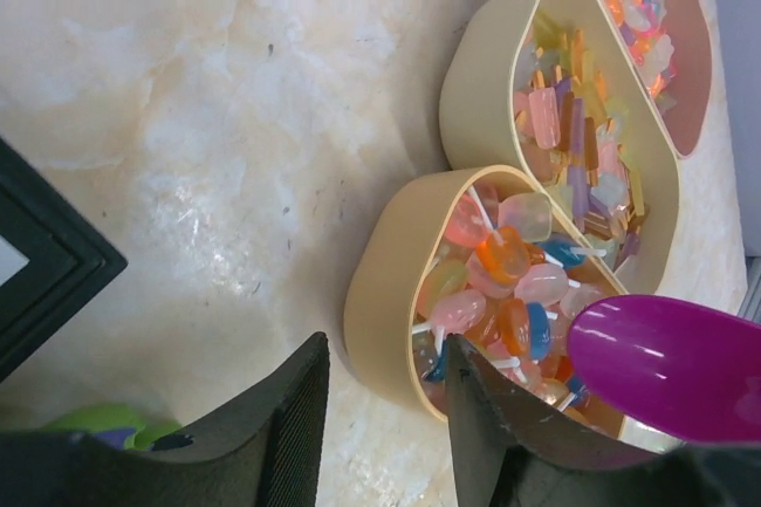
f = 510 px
fingertips → the tan tray located at x=480, y=143:
102 millimeters
the magenta scoop located at x=719, y=379 left or right of hand:
right
the magenta scoop located at x=719, y=379 depth along approach from the fingertips:
25 millimeters
